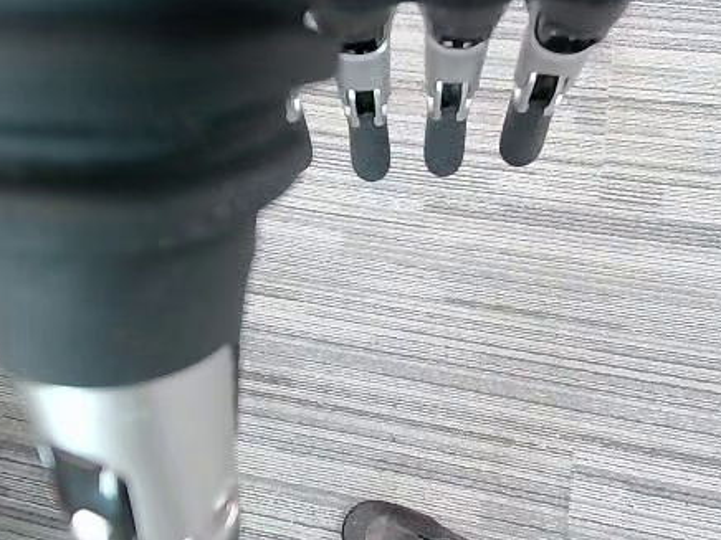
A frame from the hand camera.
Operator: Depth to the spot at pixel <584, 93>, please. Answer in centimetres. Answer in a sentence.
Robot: The camera is separated from the spot at pixel <584, 93> by 67.3 cm.
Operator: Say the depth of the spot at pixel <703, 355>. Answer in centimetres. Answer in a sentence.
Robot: From where the picture was taken, the spot at pixel <703, 355> is about 55.2 cm away.
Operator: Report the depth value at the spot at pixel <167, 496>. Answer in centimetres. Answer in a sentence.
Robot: The spot at pixel <167, 496> has a depth from the camera of 7.5 cm.
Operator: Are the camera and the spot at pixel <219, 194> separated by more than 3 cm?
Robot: Yes
